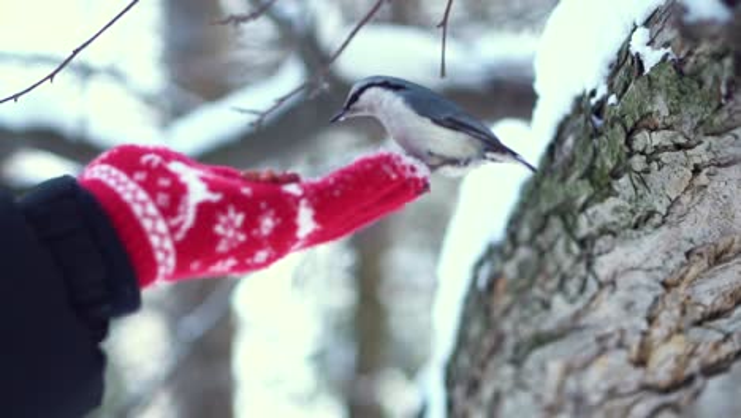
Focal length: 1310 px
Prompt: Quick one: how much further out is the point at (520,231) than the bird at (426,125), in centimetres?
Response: 20.2 cm

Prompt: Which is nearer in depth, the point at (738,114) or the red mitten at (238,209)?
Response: the point at (738,114)

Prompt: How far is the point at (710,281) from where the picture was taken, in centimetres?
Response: 85.8 cm

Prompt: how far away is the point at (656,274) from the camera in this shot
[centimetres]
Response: 88.9 cm

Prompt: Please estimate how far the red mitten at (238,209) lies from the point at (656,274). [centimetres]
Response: 28.6 cm

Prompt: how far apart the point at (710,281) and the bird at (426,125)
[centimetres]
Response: 21.3 cm

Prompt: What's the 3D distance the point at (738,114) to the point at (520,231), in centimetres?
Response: 32.2 cm

